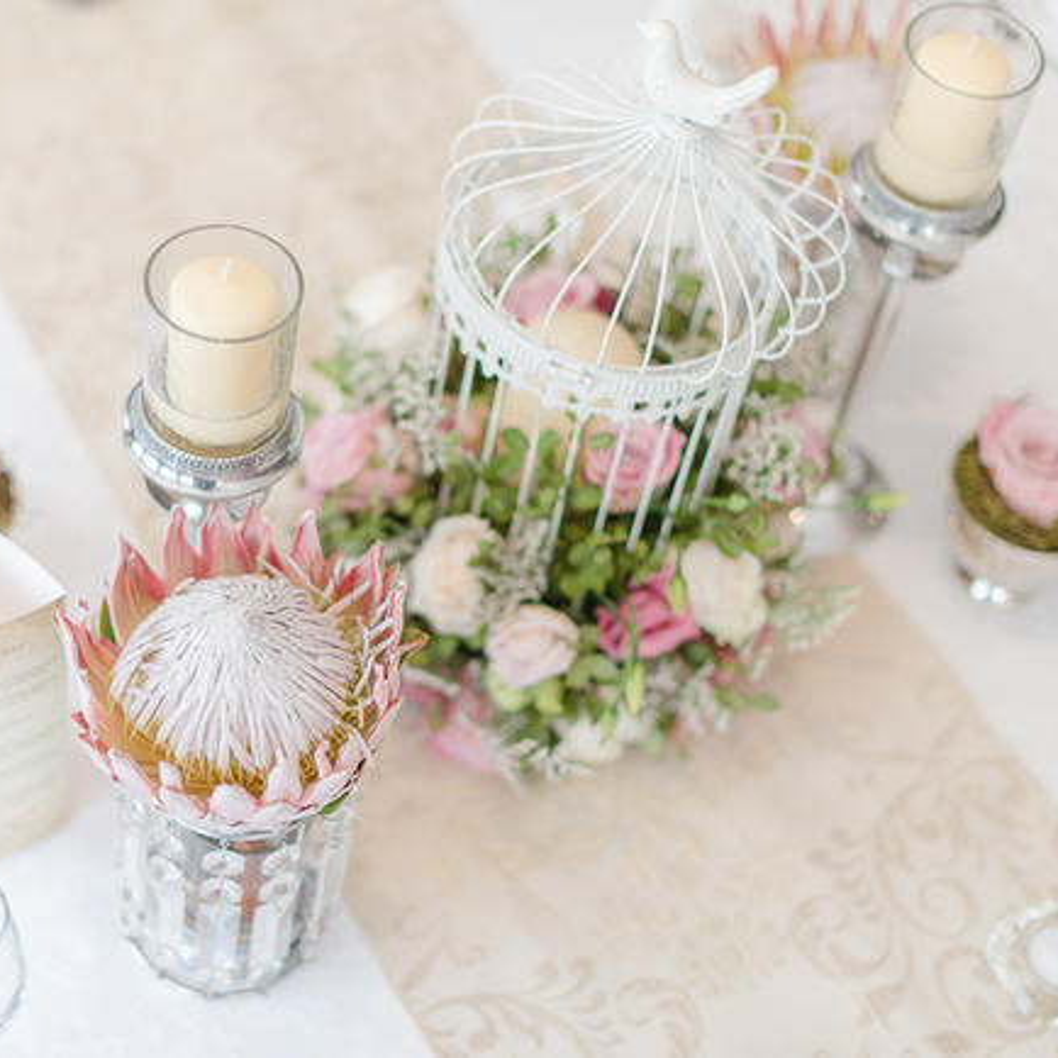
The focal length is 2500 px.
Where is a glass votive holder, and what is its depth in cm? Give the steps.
Pixel: (220, 337)
Endpoints: (213, 454), (227, 225)
Size in pixels = √((227 - 213)² + (454 - 225)²) = 229 px
True size ≈ 9.3 cm
Depth = focal length × true size / size in pixels = 2500 × 9.3 / 229 = 101.5 cm
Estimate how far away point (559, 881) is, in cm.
116.9
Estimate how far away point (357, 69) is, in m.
1.54
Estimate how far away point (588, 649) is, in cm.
117.8
